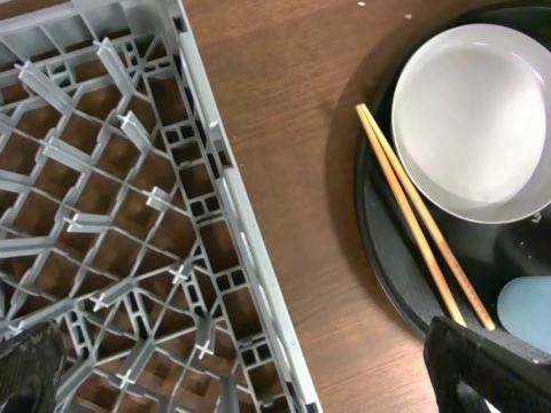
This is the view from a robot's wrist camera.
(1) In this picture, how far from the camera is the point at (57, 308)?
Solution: Roughly 29.1 centimetres
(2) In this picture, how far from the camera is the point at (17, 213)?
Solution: Roughly 30.3 centimetres
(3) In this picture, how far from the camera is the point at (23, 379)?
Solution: Roughly 7.5 centimetres
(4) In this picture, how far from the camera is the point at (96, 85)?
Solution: Roughly 31.5 centimetres
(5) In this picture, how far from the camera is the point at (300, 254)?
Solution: Roughly 34.5 centimetres
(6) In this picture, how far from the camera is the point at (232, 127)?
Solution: Roughly 34.3 centimetres
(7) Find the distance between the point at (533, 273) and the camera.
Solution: Roughly 37.7 centimetres
